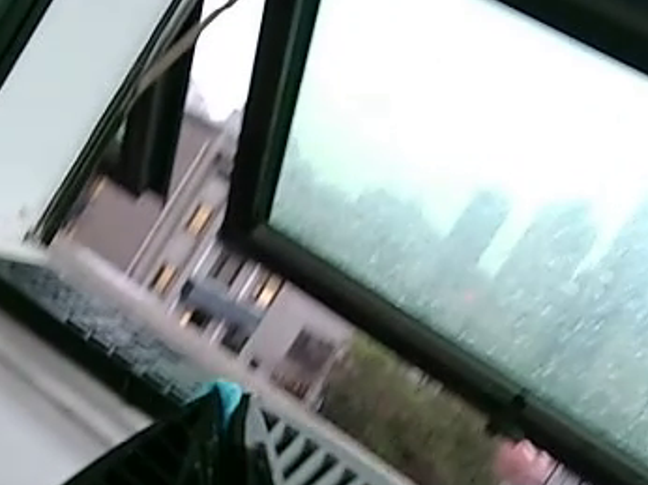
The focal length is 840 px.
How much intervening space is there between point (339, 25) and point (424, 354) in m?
0.39

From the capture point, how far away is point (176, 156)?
3.668 ft

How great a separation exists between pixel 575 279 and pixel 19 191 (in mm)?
564

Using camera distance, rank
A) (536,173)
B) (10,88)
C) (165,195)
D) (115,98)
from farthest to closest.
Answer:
(165,195) > (536,173) > (115,98) > (10,88)

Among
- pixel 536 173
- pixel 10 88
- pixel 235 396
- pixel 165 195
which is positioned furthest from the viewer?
pixel 165 195

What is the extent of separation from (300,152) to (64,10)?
40.7 centimetres

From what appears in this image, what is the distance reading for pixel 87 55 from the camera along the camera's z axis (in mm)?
703

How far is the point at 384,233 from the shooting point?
1010 millimetres

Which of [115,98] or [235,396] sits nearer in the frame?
[235,396]

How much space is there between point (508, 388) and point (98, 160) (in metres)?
0.53

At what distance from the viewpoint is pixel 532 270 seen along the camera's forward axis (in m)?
0.93

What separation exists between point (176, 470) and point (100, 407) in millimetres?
442

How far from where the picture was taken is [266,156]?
3.298 feet

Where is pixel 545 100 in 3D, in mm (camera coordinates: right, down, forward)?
(208, -133, 823)

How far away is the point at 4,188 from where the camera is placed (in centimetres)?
69.9

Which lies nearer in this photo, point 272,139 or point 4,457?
point 4,457

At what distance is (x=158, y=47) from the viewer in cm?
78.0

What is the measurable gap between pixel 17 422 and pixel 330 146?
525 mm

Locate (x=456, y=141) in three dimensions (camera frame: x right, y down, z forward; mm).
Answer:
(136, -104, 897)

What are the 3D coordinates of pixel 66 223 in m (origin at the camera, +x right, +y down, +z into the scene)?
(-0.248, -0.018, 0.804)

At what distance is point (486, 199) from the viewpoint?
91.5 cm

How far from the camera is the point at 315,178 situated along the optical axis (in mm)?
1025
